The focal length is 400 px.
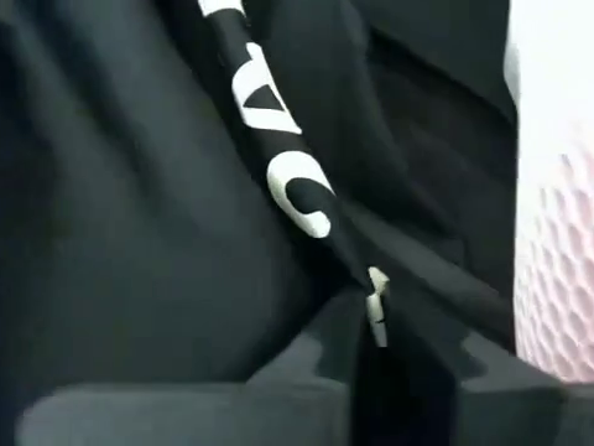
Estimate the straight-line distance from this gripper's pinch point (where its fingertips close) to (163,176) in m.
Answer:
0.067

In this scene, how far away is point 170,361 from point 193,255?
0.091 feet

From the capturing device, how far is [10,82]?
130mm

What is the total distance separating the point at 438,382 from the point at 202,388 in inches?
1.69

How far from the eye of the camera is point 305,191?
0.349 feet

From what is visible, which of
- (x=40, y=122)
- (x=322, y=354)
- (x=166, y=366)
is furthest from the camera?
(x=40, y=122)

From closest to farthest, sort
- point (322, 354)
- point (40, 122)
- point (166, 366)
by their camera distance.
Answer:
point (322, 354)
point (166, 366)
point (40, 122)

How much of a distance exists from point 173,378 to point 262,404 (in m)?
0.078

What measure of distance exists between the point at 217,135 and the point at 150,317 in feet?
0.174

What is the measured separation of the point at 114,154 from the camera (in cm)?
12.3

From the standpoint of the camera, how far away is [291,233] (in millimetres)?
112

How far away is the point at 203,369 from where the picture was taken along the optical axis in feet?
0.340

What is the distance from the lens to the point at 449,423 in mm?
59

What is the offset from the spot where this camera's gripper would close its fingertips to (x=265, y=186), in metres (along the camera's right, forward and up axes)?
(-0.029, 0.006, 0.029)

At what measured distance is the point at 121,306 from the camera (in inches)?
4.41

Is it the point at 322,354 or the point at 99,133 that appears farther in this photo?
the point at 99,133

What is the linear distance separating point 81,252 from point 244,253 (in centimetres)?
4.7

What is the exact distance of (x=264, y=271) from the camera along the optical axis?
108mm

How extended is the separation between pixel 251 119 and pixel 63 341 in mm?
77

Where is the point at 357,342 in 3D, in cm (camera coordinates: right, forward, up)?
(1.1, 7.1, -2.1)

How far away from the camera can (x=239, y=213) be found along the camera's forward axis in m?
0.112

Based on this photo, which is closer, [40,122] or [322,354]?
[322,354]

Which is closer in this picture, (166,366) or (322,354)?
(322,354)

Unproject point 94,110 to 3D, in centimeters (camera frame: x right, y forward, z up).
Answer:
(-6.0, 12.5, 3.3)

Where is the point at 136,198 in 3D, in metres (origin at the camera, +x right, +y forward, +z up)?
(-0.046, 0.119, 0.007)
